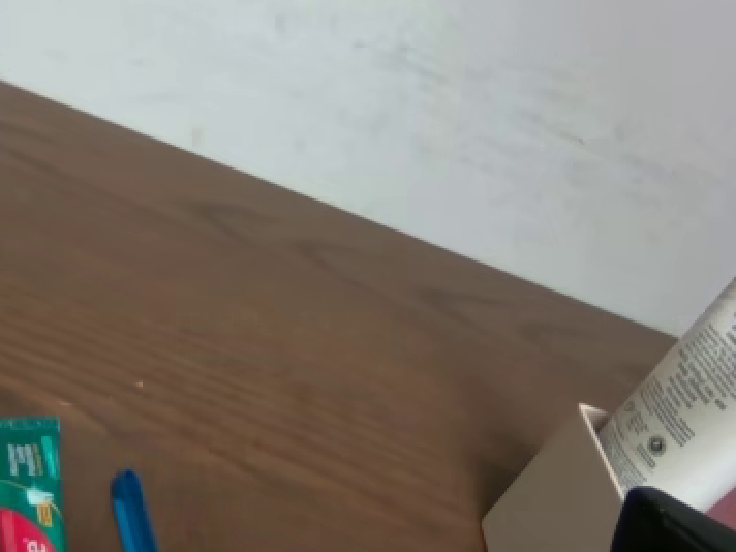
Estimate, in the real 3D scene, the distance from the point at x=257, y=302 to the point at x=366, y=213. I need it in millimeters.
219
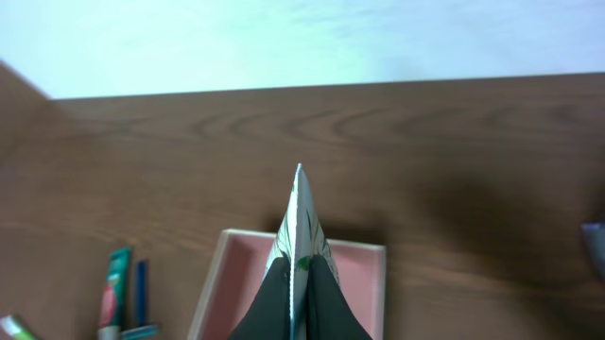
Estimate, in the real 3D scene, the distance from the point at x=102, y=78 to the point at x=214, y=142. I need it in millimeters.
358
